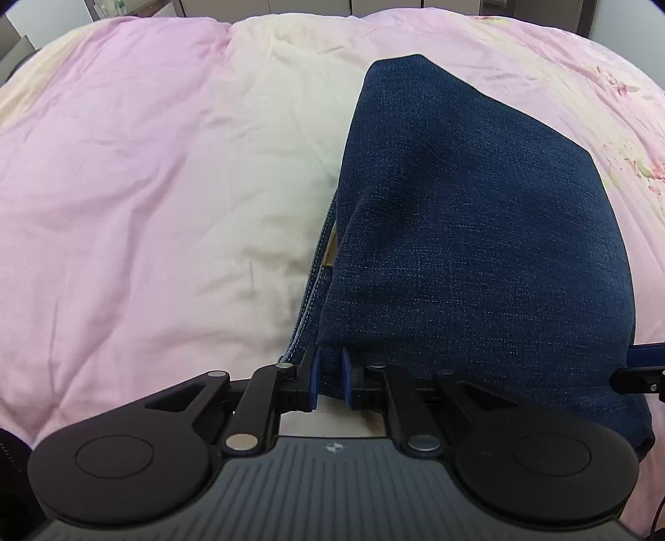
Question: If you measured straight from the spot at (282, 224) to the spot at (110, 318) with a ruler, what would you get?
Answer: 14.3 cm

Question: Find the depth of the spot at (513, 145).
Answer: 16.8 cm

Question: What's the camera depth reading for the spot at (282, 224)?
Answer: 21.6 cm

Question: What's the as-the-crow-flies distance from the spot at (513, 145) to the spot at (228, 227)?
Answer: 20.8 cm

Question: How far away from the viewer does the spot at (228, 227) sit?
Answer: 21.4 cm

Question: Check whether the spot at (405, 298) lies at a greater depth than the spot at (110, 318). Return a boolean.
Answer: False

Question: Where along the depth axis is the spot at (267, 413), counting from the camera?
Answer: 7.1 cm

